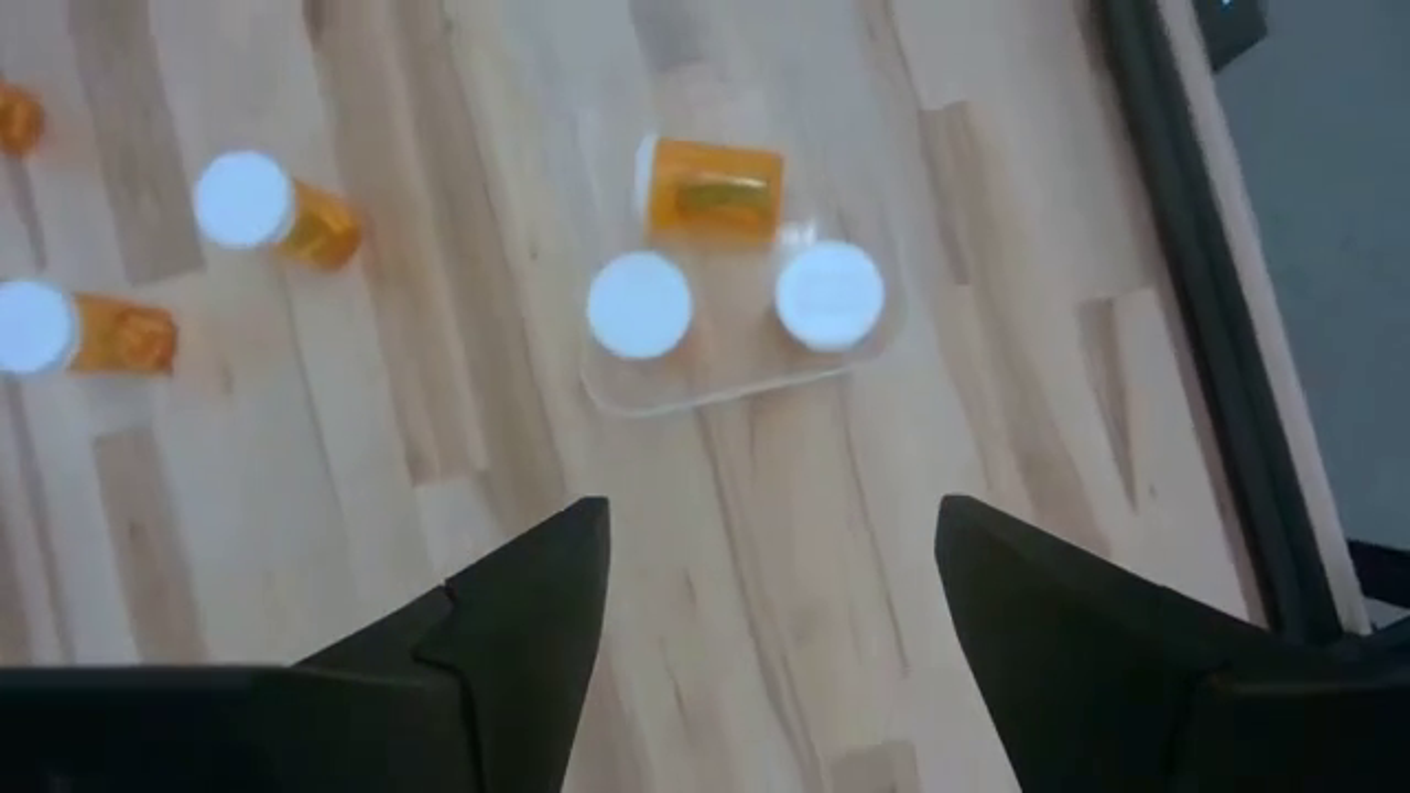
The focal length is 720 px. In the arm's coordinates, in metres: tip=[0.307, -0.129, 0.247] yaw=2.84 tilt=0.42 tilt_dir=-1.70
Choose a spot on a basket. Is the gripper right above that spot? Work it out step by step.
Basket: at (662, 395)
Going straight down, the gripper lands at: (767, 462)
Gap right in the image ~ -0.055 m
Gap up in the image ~ 0.034 m
Image right, in the arm's axes = (cos(yaw), sin(yaw)) = (cos(2.84), sin(2.84)) = (-0.955, 0.297)
Image up, in the arm's axes = (-sin(yaw), cos(yaw)) = (-0.297, -0.955)
Move = gap right * image right + gap up * image up = -0.055 * (-0.955, 0.297) + 0.034 * (-0.297, -0.955) = (0.042, -0.049) m
Goal = tip + move = (0.307, -0.129) + (0.042, -0.049) = (0.349, -0.178) m
Distance to move = sqrt(0.042**2 + (-0.049)**2) = 0.065 m
Lined up (within 0.02 m)? 0.065 >= 0.02, so no
